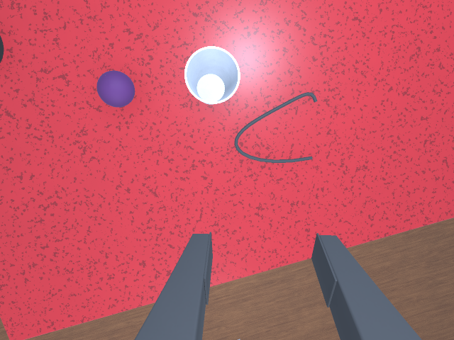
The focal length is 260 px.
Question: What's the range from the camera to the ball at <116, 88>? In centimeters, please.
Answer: 38.7

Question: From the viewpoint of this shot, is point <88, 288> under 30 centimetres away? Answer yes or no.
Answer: No

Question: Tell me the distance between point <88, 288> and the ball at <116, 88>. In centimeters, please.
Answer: 36.8

